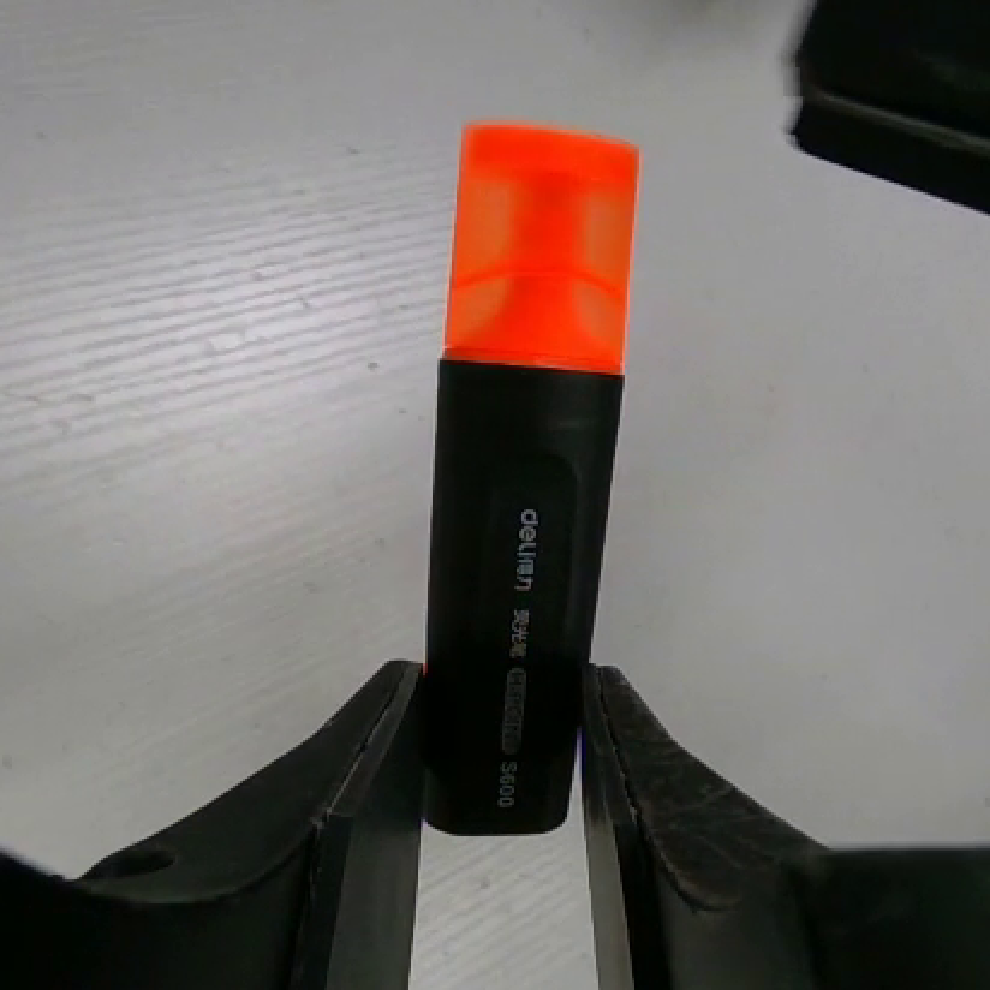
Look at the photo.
**Question:** Where along the depth axis is the orange-capped black highlighter, counting from the camera?
**Answer:** About 13.2 cm

**Question:** What's the overall length of the orange-capped black highlighter?
**Answer:** About 10.3 cm

**Question:** width of the orange-capped black highlighter?
**Answer:** About 2.5 cm

